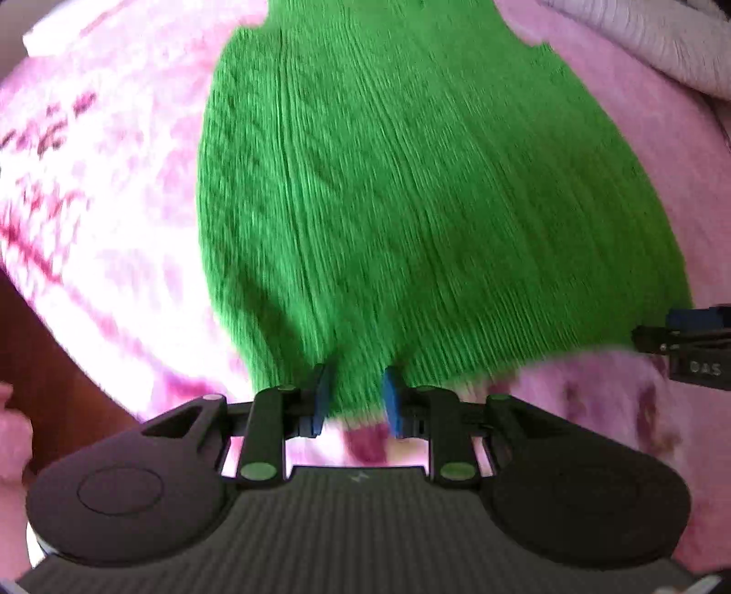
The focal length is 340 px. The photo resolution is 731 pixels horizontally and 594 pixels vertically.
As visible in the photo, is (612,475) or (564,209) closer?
(612,475)

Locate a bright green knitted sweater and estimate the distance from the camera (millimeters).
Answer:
(411, 183), 204 millimeters

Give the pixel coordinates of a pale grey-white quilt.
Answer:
[663, 41]

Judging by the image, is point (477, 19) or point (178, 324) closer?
point (178, 324)

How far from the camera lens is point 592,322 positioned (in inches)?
7.33

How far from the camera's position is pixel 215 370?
0.17 meters

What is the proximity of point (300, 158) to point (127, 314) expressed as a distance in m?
0.15

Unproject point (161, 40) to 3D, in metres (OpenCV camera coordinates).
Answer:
(-0.261, -0.331, 0.299)

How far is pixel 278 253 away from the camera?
184 millimetres

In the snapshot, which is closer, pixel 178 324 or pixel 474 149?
pixel 178 324

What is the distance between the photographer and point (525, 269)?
0.19 m

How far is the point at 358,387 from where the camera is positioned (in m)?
0.16

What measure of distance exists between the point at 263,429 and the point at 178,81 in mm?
343

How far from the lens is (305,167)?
0.20 metres

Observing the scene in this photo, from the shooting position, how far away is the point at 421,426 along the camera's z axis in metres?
0.10

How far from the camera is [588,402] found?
17.3 cm

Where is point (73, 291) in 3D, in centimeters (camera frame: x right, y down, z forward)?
(-20.2, 0.0, 17.8)

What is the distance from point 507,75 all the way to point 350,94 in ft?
0.56

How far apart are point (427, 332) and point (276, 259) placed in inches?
3.56
